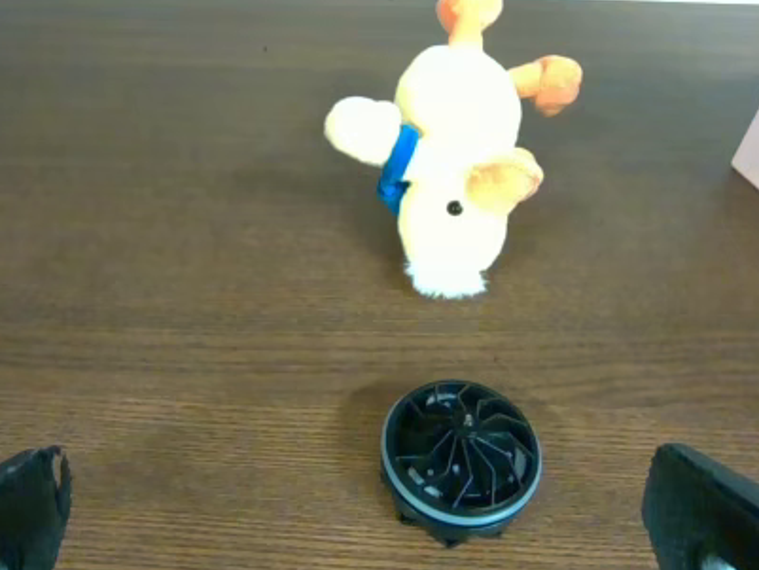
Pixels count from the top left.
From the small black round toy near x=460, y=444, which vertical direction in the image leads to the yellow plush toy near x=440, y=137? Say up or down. up
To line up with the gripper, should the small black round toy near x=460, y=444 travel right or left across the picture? left
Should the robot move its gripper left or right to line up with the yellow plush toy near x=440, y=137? right
